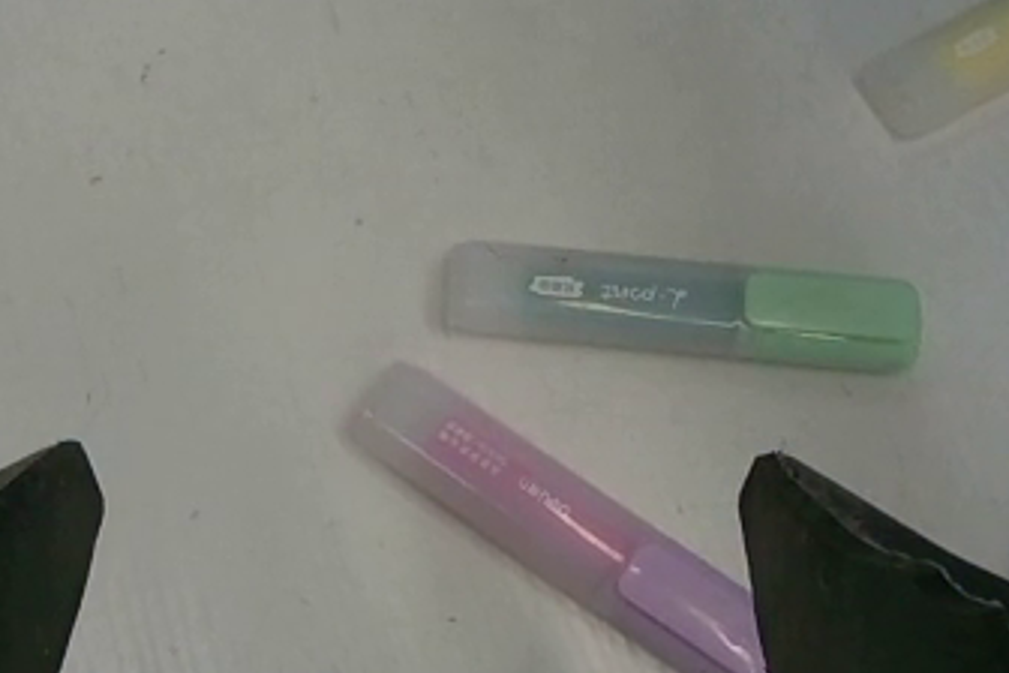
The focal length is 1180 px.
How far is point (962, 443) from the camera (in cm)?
29.2
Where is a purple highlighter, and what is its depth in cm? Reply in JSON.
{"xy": [596, 551], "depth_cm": 27.2}
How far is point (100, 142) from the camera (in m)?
0.318
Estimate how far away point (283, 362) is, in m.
0.300
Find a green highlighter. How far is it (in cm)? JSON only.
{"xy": [509, 289], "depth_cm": 29.3}
